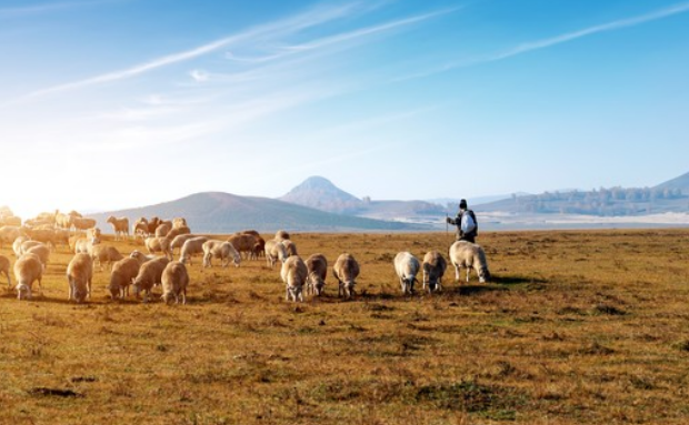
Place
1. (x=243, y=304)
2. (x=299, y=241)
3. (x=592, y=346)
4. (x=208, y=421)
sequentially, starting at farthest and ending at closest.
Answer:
(x=299, y=241) > (x=243, y=304) > (x=592, y=346) > (x=208, y=421)

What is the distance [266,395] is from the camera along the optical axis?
47.8 feet

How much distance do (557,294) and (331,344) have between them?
15967 mm

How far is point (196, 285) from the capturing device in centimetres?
3421

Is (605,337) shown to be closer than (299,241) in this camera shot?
Yes

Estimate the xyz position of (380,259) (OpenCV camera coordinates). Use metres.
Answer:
(3.00, 3.92, 52.36)

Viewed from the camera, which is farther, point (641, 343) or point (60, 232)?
point (60, 232)

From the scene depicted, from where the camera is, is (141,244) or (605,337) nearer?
(605,337)

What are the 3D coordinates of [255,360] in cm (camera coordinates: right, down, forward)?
(-259, 427, 1790)

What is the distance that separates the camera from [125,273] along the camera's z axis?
30.5m

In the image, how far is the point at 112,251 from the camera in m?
40.0

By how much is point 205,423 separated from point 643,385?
1083 centimetres

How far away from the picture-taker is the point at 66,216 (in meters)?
70.4

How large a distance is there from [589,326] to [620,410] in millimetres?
10511

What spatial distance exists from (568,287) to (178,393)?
25.3 meters

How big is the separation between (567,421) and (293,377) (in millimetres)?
6716

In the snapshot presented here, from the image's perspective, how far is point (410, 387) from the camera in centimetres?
1510

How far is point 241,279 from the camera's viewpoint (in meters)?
37.6

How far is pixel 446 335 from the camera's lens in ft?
72.7

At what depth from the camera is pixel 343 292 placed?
31328 mm

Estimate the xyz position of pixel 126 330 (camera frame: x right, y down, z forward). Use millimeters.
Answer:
(-7911, 4273, 22264)

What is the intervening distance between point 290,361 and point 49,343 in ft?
26.6

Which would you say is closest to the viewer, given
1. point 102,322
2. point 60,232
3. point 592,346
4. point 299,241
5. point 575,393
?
point 575,393
